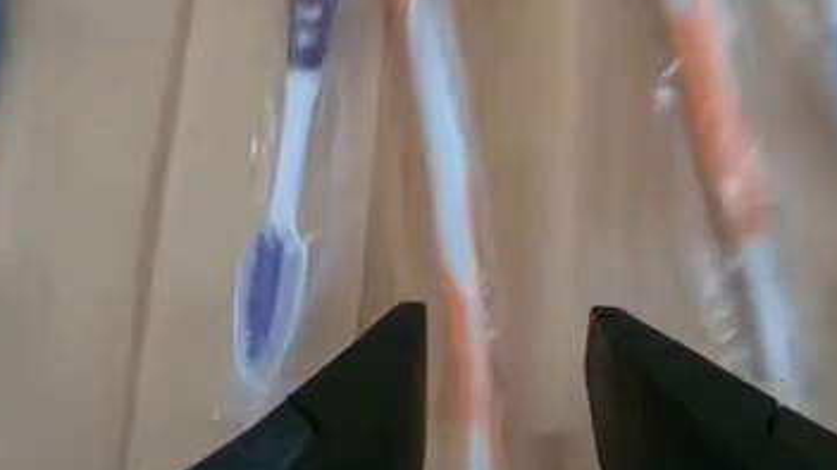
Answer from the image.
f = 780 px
[INFO] the orange toothbrush @ (442, 177) in-plane end effector correction (centimetres; positive means right and down): -1, 0
[INFO] the orange toothbrush @ (442, 177) distance from viewpoint (centimetres): 16
